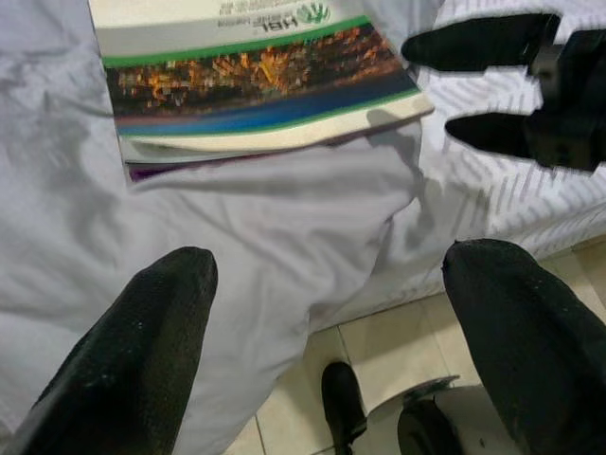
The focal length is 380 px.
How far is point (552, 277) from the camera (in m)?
0.07
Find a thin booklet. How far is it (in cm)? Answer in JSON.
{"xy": [215, 80], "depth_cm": 25.5}
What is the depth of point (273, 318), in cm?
22.1
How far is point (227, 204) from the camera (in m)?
0.22
